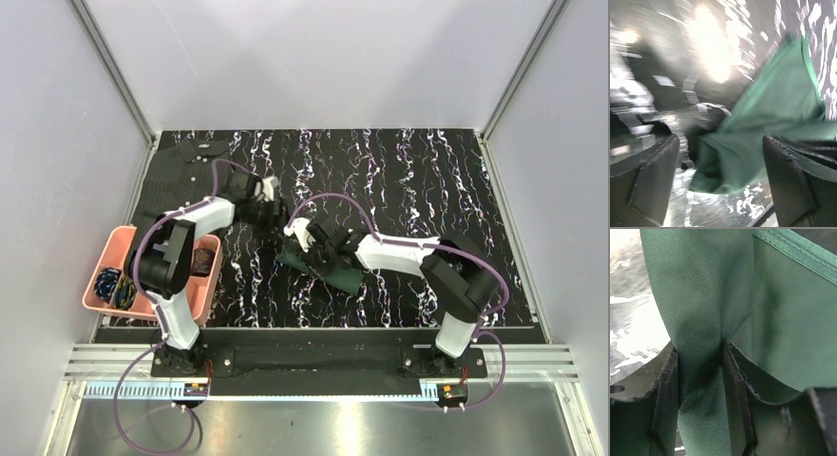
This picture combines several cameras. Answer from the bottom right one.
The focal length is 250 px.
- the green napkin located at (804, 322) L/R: right
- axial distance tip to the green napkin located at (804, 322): 1.1 centimeters
